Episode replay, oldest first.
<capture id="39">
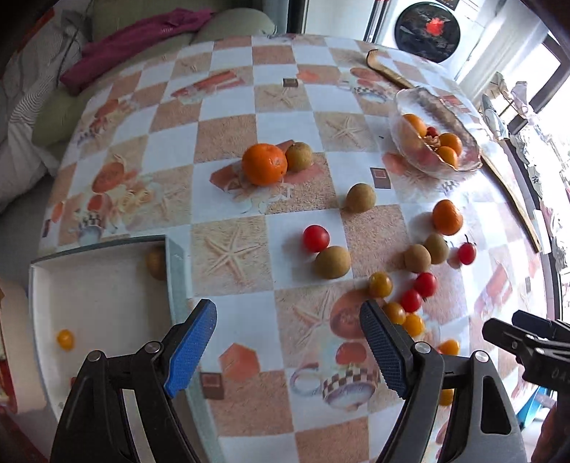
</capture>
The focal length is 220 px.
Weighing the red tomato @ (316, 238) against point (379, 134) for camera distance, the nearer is the red tomato @ (316, 238).
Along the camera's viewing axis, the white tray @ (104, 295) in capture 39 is 15 cm out.
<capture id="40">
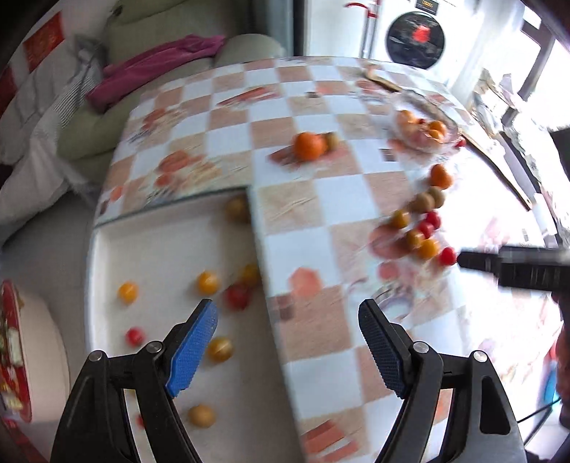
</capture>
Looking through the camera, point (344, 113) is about 32 cm away.
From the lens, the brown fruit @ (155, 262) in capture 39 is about 15 cm away.
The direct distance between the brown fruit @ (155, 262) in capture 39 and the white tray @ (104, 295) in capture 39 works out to 8 cm.
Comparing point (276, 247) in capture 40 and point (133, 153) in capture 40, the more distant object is point (133, 153) in capture 40.
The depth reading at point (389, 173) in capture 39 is 21 cm.
